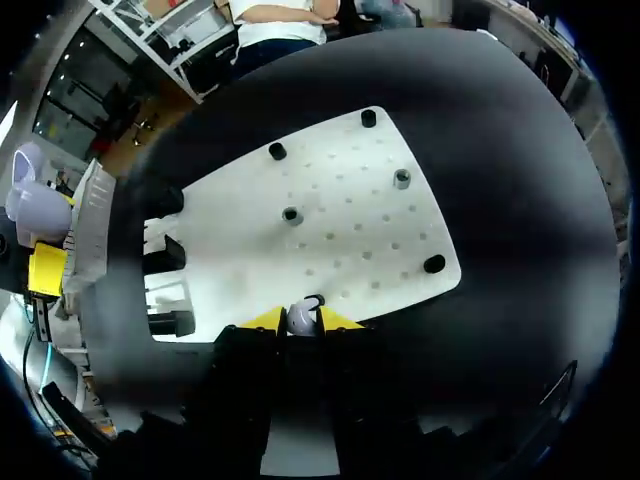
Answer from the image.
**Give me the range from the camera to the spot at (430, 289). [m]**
Roughly 0.116 metres.

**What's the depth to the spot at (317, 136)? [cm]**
Roughly 16.5 centimetres.

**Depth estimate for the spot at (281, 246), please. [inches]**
Roughly 6.0 inches.

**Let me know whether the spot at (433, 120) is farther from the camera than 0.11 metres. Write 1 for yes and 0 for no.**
1

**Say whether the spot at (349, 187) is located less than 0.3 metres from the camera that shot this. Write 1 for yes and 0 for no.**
1

